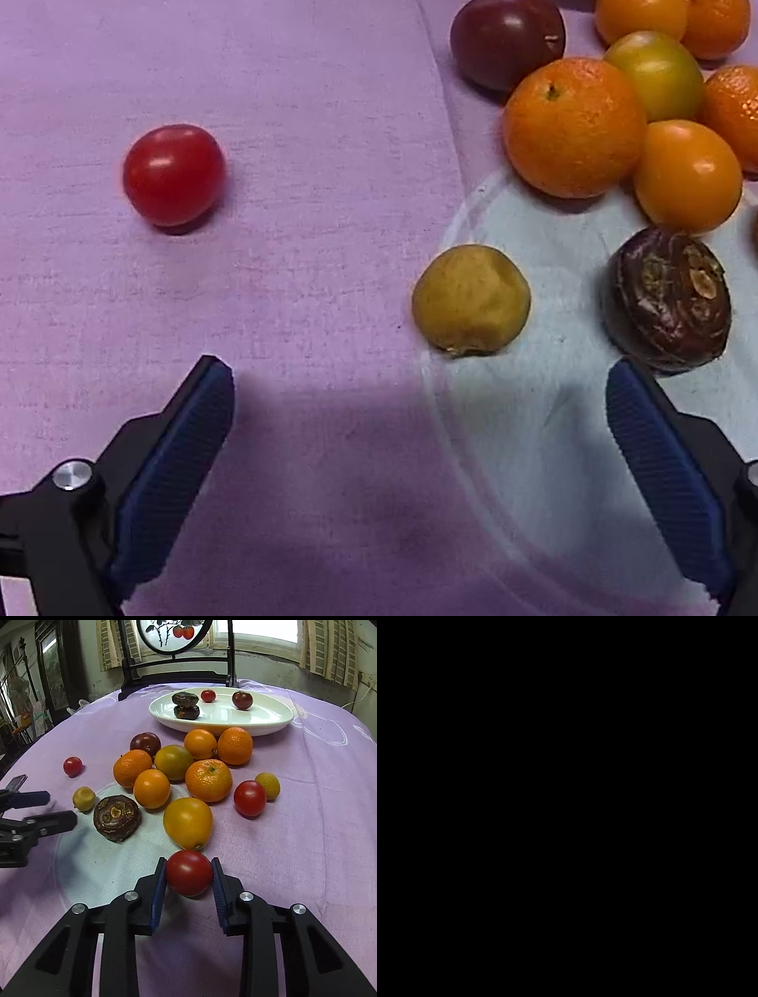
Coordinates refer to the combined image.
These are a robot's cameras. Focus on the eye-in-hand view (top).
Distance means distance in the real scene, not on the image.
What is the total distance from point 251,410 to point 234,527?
30 mm

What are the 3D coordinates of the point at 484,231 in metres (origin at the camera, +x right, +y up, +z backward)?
(0.031, 0.022, -0.157)

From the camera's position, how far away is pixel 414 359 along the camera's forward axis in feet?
0.462

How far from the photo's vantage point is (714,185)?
13.6cm

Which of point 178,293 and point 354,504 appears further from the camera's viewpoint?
point 178,293

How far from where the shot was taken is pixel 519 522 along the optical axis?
0.123m

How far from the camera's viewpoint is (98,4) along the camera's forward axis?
196mm

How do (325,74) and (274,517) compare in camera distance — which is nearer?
(274,517)

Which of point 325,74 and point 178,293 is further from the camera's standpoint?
point 325,74

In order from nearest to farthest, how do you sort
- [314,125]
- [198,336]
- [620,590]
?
[620,590], [198,336], [314,125]

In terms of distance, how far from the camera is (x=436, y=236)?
15.6 centimetres

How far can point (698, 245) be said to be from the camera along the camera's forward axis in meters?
0.135

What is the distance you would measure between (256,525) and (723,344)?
128 millimetres

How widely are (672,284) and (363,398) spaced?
8.3 cm

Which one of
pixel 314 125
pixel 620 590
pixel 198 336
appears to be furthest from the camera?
pixel 314 125

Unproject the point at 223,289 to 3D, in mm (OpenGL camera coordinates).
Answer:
(-43, 4, -147)

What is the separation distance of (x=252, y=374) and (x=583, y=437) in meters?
0.086

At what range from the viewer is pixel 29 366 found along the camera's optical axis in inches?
5.26

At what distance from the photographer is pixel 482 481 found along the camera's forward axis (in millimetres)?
128

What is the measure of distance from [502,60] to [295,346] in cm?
10.9

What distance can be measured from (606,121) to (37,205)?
0.178 m

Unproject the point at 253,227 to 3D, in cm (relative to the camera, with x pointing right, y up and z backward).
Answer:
(-3.6, 2.2, -15.5)

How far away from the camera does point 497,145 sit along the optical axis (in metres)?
0.170
